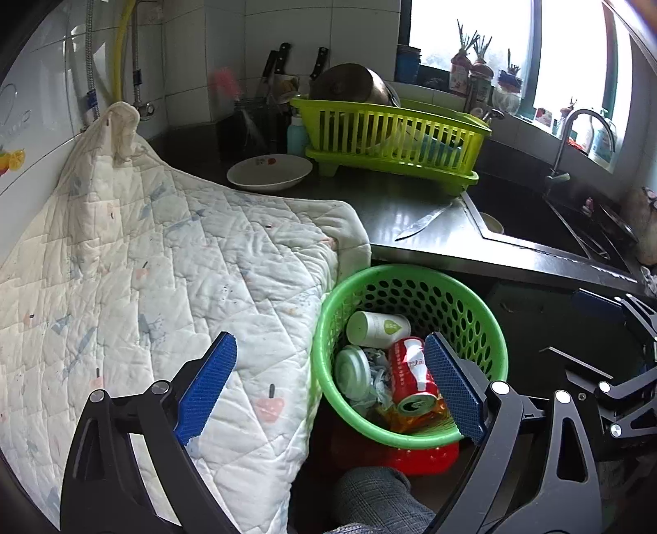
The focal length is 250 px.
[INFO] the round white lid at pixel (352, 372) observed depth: 347 mm
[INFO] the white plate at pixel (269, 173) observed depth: 542 mm
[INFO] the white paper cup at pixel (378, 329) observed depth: 365 mm
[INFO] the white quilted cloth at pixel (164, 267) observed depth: 307 mm
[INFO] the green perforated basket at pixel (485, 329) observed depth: 319 mm
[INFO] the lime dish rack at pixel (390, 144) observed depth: 468 mm
